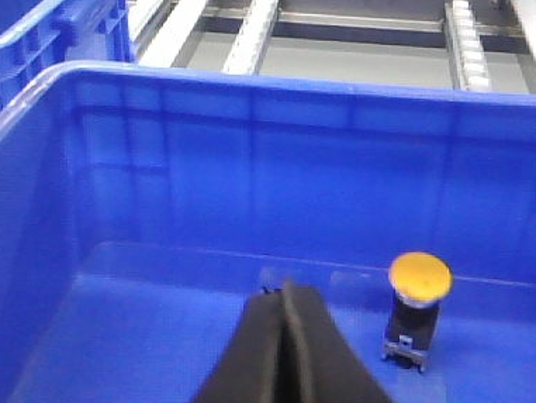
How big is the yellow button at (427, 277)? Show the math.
Actual size ≈ 3.8 cm
Endpoints: (390, 277), (450, 277)
Apparent size = 450 − 390 = 60 px
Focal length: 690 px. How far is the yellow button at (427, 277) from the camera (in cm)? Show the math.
Distance from the camera = focal length × actual size ÷ apparent size = 690 × 3.8 ÷ 60 = 43.7 cm
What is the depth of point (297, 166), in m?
0.506
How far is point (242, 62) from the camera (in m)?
0.889
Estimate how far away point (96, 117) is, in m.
0.508
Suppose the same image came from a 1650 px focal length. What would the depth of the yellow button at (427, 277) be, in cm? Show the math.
Distance from the camera = focal length × actual size ÷ apparent size = 1650 × 3.8 ÷ 60 = 104.5 cm
